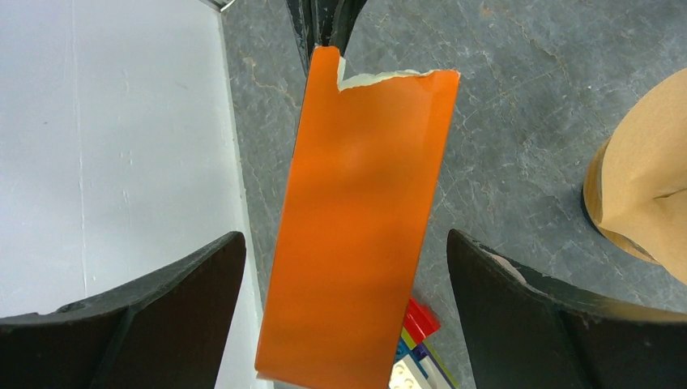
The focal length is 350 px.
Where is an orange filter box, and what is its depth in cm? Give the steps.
Location: (375, 117)
Opposite edges: (283, 209), (423, 237)
Span in the image = √((423 − 283)² + (237 − 209)²) = 143 px
Physical span ≈ 5.1 cm
Distance = focal length × physical span ÷ span in the image = 350 × 5.1 ÷ 143 = 12.5 cm
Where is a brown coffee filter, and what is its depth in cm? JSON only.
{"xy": [635, 200], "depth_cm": 20.8}
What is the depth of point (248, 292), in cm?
58.2
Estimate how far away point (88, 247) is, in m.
0.414
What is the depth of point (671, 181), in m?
0.214
